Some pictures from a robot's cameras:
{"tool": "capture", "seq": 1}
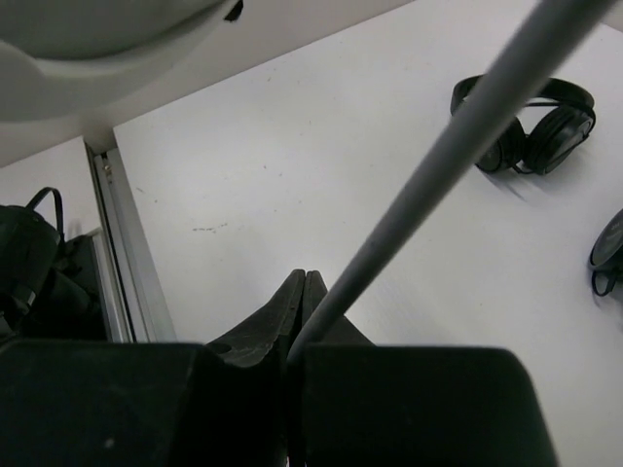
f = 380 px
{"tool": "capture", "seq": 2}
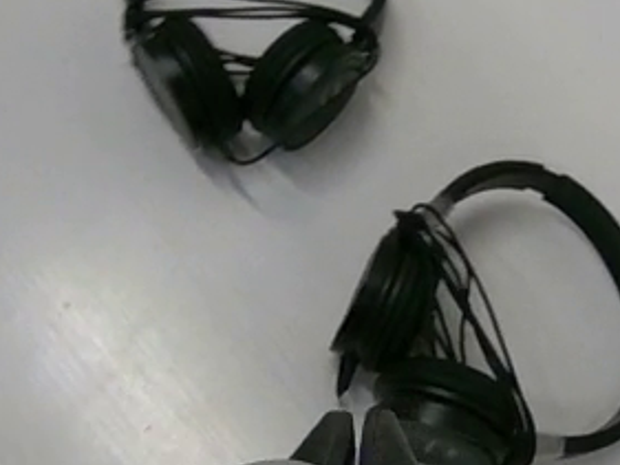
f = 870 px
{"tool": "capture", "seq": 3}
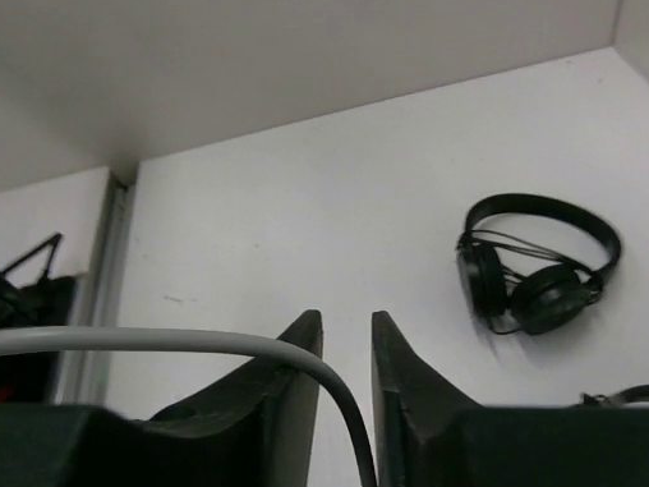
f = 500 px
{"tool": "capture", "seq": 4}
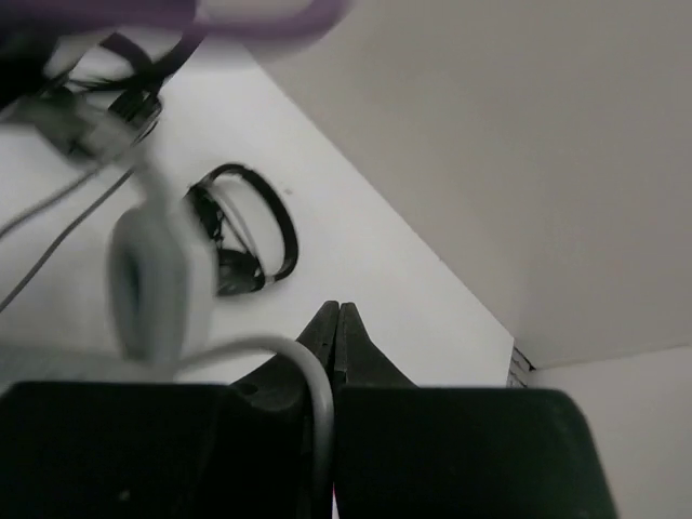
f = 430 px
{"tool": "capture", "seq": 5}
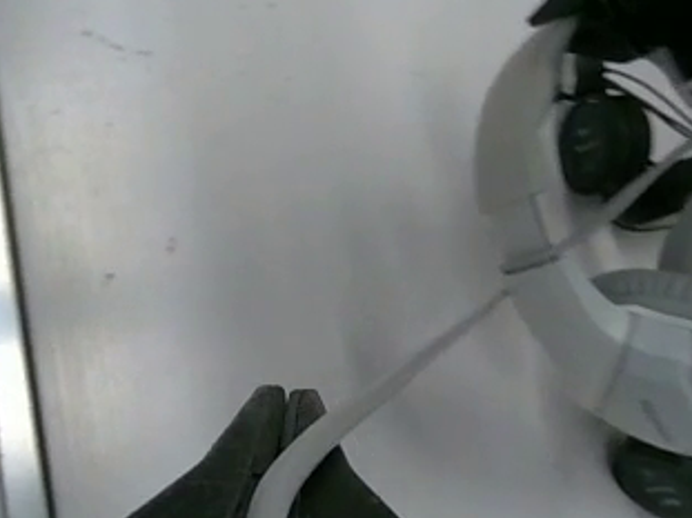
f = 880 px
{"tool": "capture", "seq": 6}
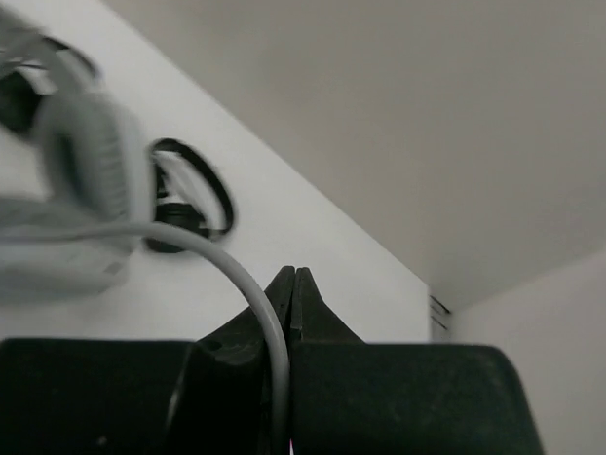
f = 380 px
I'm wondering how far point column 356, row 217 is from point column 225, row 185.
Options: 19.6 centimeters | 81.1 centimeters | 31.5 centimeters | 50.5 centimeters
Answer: 31.5 centimeters
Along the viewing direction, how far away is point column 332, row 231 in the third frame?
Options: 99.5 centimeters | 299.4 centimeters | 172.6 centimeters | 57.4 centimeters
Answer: 57.4 centimeters
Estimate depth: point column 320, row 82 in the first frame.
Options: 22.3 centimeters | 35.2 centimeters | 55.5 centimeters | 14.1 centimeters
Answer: 55.5 centimeters
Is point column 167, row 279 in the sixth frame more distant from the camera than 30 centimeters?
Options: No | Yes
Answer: Yes
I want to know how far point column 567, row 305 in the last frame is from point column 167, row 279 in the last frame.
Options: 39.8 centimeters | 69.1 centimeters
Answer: 69.1 centimeters
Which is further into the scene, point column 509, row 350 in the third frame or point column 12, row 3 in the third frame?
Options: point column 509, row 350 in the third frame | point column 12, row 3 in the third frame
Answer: point column 12, row 3 in the third frame
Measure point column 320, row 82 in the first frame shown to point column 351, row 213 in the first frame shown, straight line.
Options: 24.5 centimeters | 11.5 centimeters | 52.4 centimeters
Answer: 24.5 centimeters
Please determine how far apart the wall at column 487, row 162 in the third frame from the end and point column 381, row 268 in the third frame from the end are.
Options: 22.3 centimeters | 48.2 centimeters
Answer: 22.3 centimeters
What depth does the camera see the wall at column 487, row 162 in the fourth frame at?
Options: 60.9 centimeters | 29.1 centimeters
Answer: 60.9 centimeters
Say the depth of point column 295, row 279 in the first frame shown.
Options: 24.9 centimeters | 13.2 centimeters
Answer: 13.2 centimeters
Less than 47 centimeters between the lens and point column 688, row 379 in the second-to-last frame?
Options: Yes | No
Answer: Yes
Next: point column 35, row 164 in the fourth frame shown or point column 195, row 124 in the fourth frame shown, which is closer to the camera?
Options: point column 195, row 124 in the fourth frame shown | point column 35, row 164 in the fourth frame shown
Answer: point column 35, row 164 in the fourth frame shown
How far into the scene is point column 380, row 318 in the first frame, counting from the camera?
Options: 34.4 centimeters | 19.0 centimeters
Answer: 34.4 centimeters
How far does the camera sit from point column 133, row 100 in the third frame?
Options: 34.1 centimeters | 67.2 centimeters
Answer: 67.2 centimeters
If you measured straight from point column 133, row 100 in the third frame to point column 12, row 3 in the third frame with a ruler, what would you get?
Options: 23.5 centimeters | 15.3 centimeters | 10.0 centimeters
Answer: 15.3 centimeters
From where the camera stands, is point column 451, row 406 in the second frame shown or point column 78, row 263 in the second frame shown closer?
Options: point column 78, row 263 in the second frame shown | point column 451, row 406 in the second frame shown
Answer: point column 451, row 406 in the second frame shown
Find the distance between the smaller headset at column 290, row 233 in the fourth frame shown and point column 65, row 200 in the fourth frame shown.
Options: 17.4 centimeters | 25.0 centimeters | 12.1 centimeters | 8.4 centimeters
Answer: 25.0 centimeters
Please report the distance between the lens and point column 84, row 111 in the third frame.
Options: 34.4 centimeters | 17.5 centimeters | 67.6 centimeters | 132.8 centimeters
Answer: 67.6 centimeters
